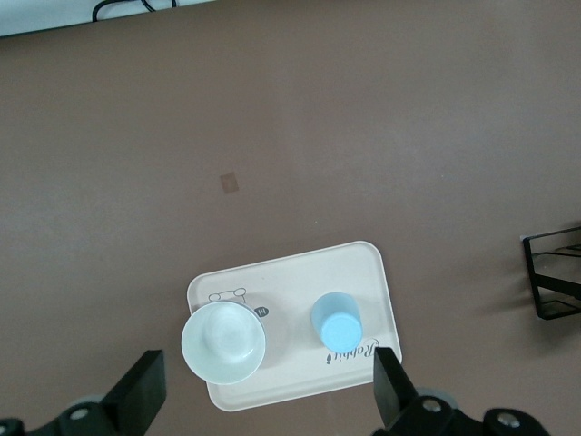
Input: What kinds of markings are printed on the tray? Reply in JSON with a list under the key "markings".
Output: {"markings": ["line drawing", "lettering"]}
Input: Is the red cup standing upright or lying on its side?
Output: There's no red cup; it's light blue.
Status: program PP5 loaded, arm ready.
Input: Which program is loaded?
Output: PP5
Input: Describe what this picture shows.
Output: A white bowl and a light blue cup sit on a white tray on a brownish-grey surface, with black gripper parts at the bottom and a black frame at the right.
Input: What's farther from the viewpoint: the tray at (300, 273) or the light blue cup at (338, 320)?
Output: tray
